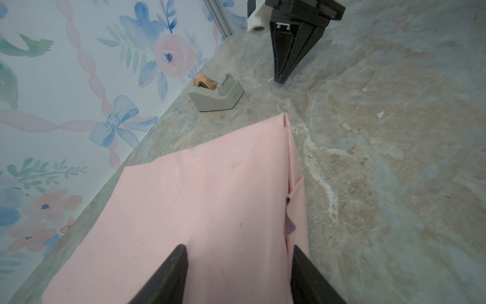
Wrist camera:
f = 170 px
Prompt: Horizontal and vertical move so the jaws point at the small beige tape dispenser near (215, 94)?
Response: left 0.042 meters, up 0.039 meters

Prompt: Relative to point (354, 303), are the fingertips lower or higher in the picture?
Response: higher

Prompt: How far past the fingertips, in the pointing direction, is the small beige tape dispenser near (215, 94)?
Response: 0.282 meters

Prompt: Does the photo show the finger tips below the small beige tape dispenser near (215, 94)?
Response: yes

